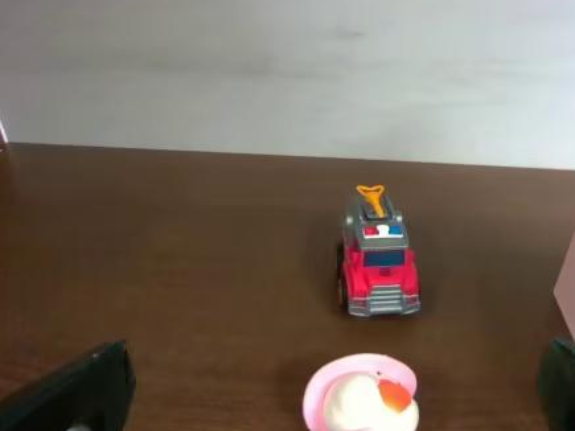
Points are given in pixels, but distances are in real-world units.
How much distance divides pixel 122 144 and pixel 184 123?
0.111 meters

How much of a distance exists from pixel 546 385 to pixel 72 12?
0.684 metres

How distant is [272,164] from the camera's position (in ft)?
2.008

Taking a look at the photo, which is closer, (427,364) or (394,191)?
(427,364)

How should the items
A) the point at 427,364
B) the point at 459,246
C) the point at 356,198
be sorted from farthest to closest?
1. the point at 459,246
2. the point at 356,198
3. the point at 427,364

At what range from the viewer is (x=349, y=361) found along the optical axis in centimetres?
25.2

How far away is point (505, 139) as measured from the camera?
0.562m

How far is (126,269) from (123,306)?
54 mm

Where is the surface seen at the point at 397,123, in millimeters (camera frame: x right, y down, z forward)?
(153, -128, 583)

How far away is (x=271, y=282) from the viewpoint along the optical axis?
1.271ft

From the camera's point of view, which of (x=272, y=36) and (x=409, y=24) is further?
(x=272, y=36)

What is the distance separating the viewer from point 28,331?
0.352 m

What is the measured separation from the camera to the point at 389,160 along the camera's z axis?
23.98 inches

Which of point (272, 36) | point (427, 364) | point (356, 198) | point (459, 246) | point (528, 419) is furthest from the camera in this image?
point (272, 36)

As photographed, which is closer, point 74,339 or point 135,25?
point 74,339

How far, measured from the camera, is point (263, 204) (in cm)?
51.3

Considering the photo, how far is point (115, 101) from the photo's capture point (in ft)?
2.131

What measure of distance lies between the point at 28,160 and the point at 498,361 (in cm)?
65.5

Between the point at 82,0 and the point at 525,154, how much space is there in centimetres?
63.0

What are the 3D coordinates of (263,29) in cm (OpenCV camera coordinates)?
(-2.9, -24.0, 55.8)

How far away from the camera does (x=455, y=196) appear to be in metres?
0.510

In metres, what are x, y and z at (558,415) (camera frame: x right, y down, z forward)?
(0.056, 0.041, 0.082)

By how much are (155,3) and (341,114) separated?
0.279 m
